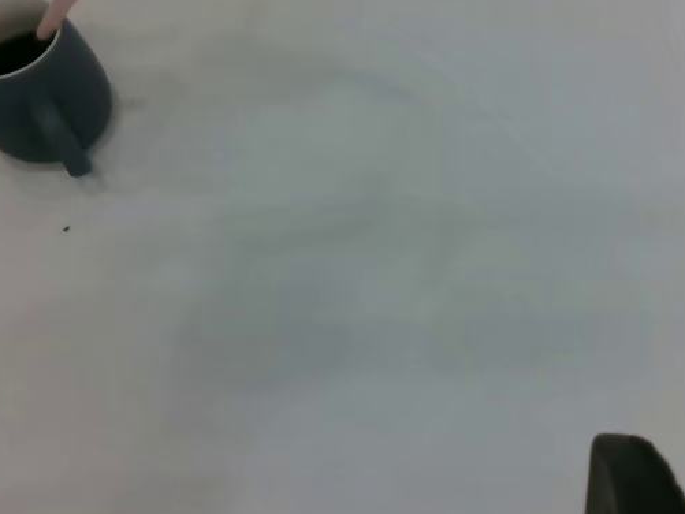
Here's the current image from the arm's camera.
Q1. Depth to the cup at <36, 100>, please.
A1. Roughly 54.3 cm.

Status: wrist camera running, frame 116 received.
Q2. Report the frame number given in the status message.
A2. The frame number is 116.

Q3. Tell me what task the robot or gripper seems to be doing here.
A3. Possibly handling a mug

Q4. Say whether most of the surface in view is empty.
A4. Yes, mostly empty

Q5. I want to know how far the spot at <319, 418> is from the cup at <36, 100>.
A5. Roughly 27.2 cm.

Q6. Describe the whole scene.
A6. A pale, mostly bare surface fills the view, with a dark blue-grey mug partly cut off at the top left and something pink sticking into it. A tiny dark speck lies below the mug, and a dark shape, probably part of the gripper, shows at the bottom right.

